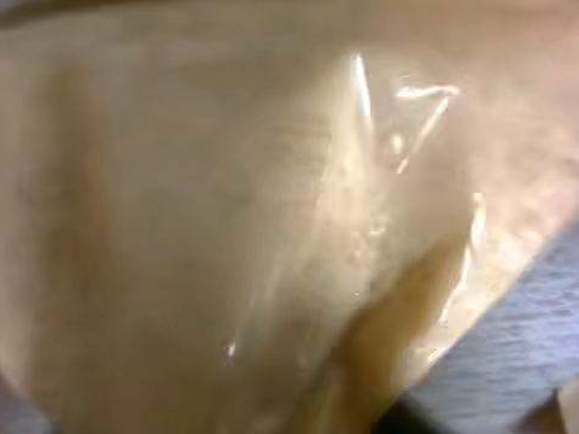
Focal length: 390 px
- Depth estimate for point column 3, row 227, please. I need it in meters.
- 0.084 m
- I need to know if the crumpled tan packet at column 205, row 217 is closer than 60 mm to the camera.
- No
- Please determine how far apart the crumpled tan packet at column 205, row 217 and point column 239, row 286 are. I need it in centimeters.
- 1.8 cm
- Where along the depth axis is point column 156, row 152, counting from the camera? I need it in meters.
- 0.082 m
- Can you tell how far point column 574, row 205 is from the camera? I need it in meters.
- 0.099 m
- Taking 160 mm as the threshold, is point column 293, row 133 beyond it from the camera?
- No
